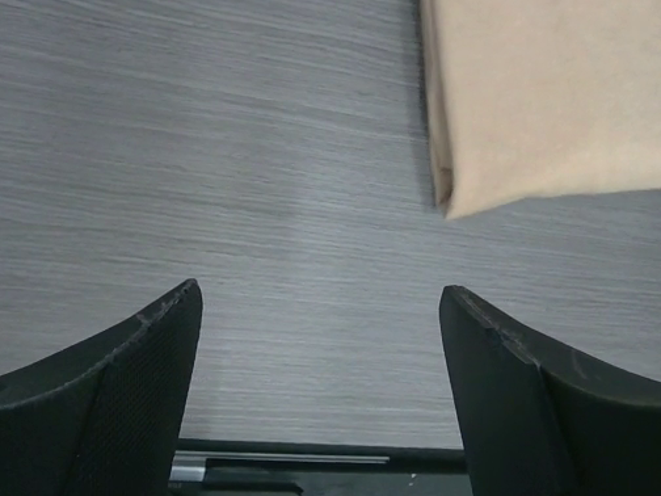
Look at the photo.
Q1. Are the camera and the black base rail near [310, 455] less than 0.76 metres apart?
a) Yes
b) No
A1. a) Yes

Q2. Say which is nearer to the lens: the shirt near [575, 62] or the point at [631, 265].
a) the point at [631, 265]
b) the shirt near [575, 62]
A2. b) the shirt near [575, 62]

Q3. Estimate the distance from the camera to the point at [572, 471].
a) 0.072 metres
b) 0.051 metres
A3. a) 0.072 metres

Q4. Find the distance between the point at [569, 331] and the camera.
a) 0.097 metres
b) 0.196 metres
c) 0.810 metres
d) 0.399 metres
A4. d) 0.399 metres

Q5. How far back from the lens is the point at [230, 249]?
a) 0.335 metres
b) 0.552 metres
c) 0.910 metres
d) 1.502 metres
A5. a) 0.335 metres

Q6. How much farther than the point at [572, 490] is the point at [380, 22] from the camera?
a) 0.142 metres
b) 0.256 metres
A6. b) 0.256 metres

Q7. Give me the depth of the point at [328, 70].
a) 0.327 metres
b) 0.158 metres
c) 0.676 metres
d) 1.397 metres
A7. a) 0.327 metres

